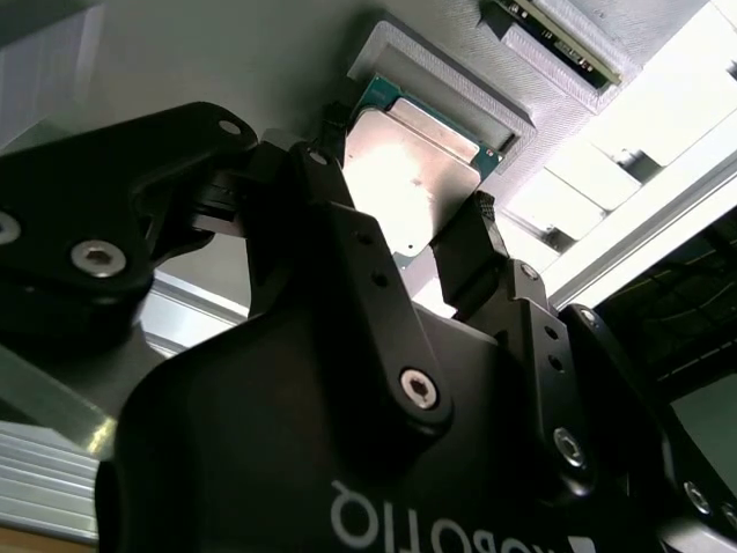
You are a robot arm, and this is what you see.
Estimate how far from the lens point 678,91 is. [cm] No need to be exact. I'd say 15 centimetres.
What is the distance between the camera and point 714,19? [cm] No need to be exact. The camera is 14 centimetres from point 714,19.
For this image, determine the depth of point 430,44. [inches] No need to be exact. Its depth is about 5 inches.
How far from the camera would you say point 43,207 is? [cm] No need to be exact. Looks like 7 centimetres.
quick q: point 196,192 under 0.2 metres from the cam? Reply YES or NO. YES.
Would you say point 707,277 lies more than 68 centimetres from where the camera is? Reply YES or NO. YES.
